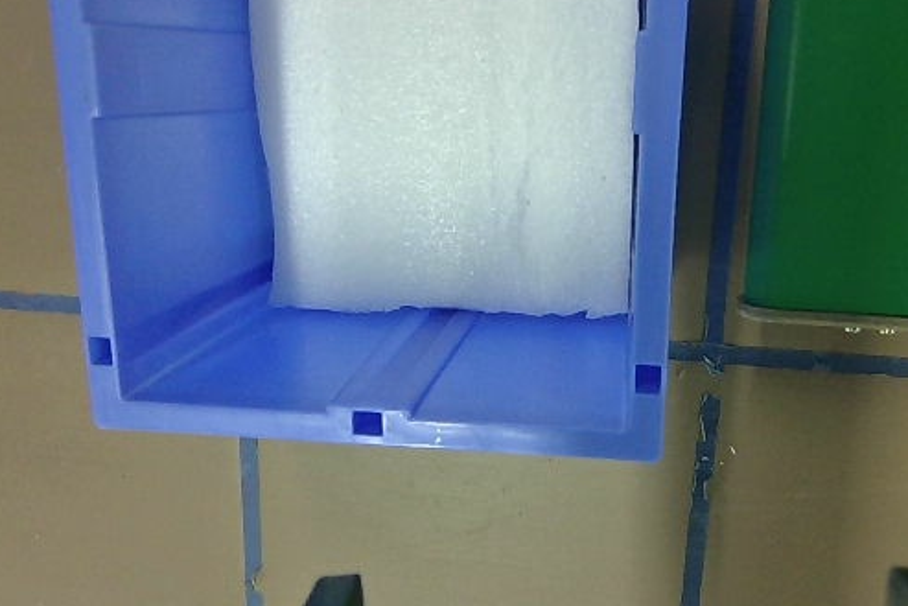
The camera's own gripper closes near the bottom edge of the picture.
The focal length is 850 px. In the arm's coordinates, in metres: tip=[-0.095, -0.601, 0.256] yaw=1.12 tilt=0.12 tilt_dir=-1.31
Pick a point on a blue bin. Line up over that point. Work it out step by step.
Blue bin: pixel (192, 354)
Spot straight below the gripper: (625, 384)
Gap right in the picture ≈ -0.174 m
Gap up in the picture ≈ -0.002 m
Picture right, in the arm's axes = (cos(yaw), sin(yaw)) = (cos(1.12), sin(1.12)) = (0.436, 0.900)
Picture up, in the arm's axes = (-sin(yaw), cos(yaw)) = (-0.900, 0.436)
Move = gap right × picture right + gap up × picture up = -0.174 × (0.436, 0.900) + (-0.002) × (-0.900, 0.436) = (-0.074, -0.157) m
Goal = tip + move = (-0.095, -0.601) + (-0.074, -0.157) = (-0.169, -0.758) m
Distance to move = √((-0.074)² + (-0.157)²) = 0.174 m
Lined up before moving (within 0.02 m)? 0.174 ≥ 0.02, so no
